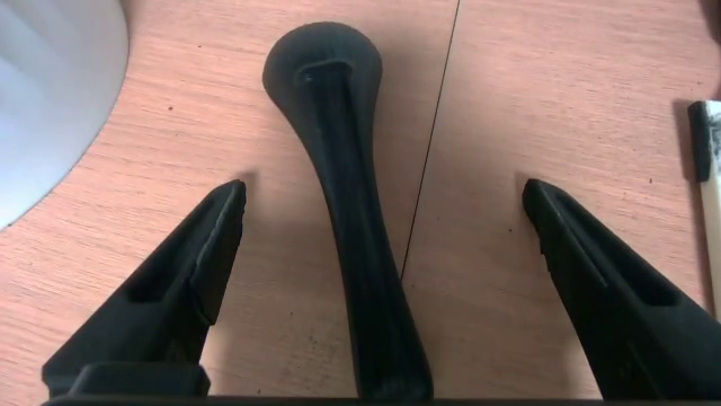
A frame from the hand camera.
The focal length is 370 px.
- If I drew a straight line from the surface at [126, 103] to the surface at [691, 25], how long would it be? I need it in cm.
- 23.9cm
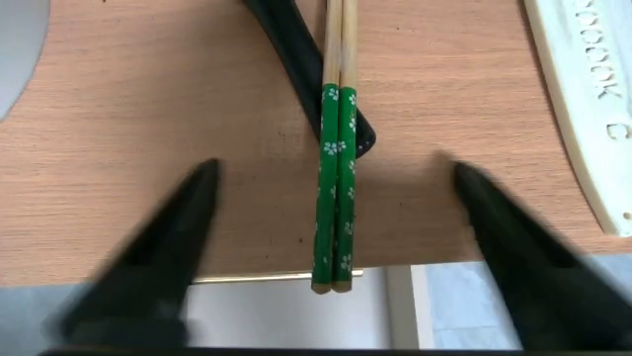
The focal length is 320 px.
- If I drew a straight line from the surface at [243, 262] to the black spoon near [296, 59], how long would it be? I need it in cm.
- 9.6cm
